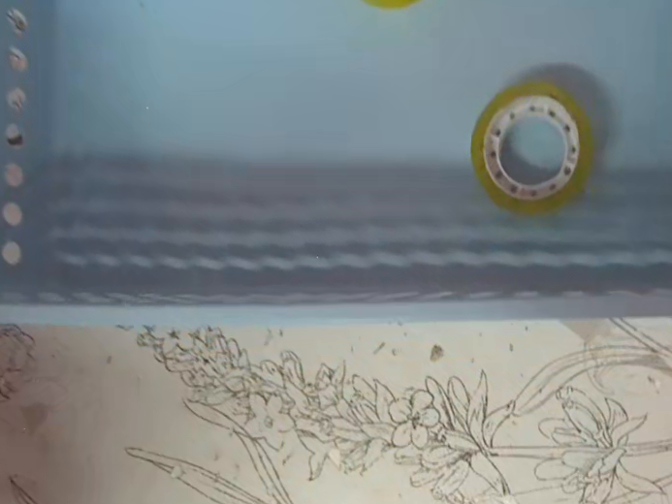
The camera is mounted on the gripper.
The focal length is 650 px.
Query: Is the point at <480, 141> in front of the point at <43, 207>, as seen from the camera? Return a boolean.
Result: True
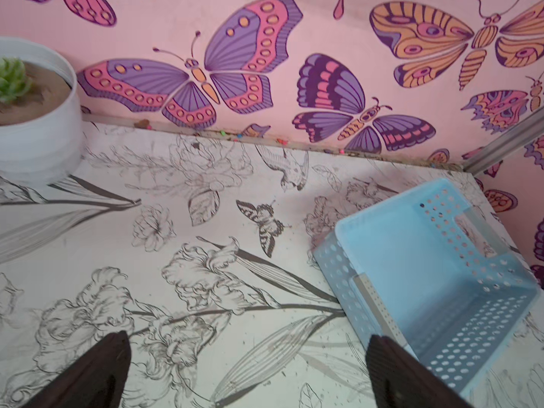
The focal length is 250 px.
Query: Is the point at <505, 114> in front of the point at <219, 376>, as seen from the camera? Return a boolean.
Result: False
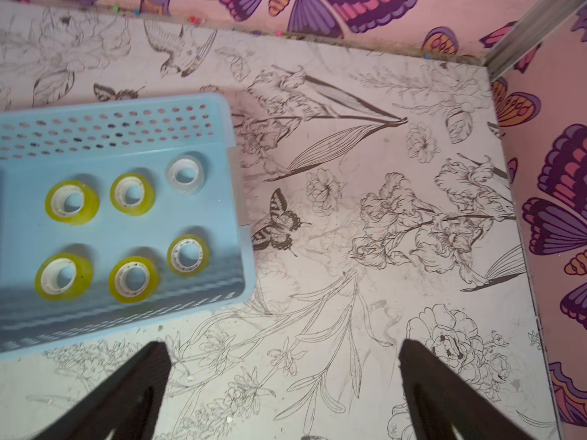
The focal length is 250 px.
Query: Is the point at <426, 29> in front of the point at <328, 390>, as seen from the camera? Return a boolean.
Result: False
